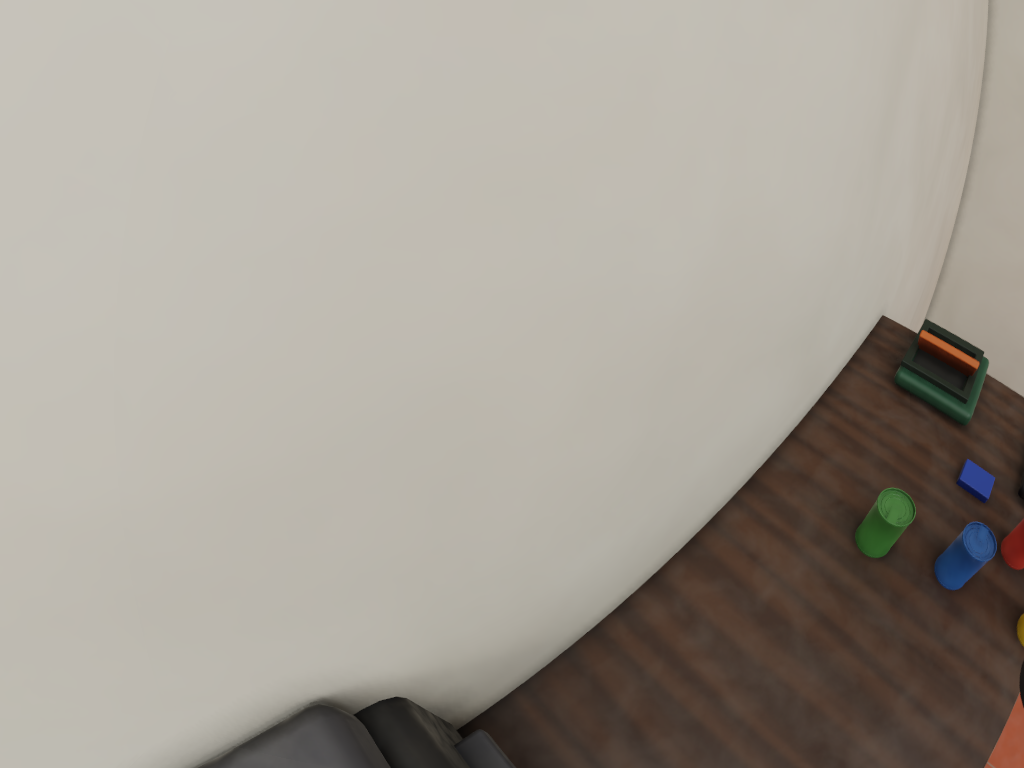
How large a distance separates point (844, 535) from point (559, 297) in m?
0.563

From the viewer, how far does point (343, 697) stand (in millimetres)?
297

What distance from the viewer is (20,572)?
0.123 meters

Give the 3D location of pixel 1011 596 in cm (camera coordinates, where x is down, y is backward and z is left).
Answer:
(28.2, -39.4, -66.3)

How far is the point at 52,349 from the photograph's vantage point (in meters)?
0.110

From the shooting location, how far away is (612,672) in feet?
1.606

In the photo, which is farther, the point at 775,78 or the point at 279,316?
the point at 775,78

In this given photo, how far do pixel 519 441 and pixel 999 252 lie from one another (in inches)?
83.08

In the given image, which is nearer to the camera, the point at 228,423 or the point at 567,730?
the point at 228,423

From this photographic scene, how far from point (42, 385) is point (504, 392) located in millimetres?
197

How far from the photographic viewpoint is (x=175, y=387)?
14.4cm

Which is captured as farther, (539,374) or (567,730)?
(567,730)

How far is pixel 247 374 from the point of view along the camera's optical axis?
16.0 cm

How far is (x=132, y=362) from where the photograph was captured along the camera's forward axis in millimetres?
130

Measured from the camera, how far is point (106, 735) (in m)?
0.178

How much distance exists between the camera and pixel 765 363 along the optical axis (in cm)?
46.1

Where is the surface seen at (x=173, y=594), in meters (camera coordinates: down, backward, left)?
(0.093, -0.176, 0.150)

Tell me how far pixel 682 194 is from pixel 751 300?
157 mm

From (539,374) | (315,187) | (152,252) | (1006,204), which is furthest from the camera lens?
(1006,204)

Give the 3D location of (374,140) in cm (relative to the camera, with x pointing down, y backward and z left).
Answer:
(-7.9, -14.8, 4.5)

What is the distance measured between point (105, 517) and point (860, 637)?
2.230 feet

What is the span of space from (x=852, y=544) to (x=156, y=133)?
0.739 meters

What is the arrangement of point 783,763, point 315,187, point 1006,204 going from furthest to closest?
point 1006,204 > point 783,763 > point 315,187
